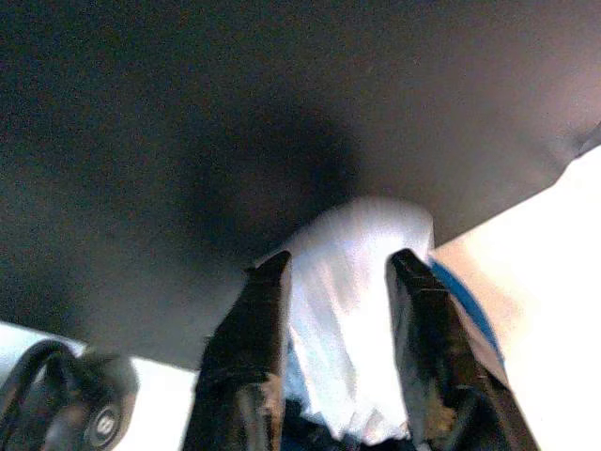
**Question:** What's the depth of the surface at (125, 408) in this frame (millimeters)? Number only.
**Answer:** 654

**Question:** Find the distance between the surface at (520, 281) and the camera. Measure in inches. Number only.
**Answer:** 25.0

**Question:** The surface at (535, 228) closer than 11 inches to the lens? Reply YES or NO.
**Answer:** NO

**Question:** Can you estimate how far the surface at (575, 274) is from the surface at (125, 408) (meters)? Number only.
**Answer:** 0.792

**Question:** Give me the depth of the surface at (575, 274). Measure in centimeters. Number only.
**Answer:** 62.5

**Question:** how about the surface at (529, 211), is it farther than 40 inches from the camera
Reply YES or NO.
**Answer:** NO

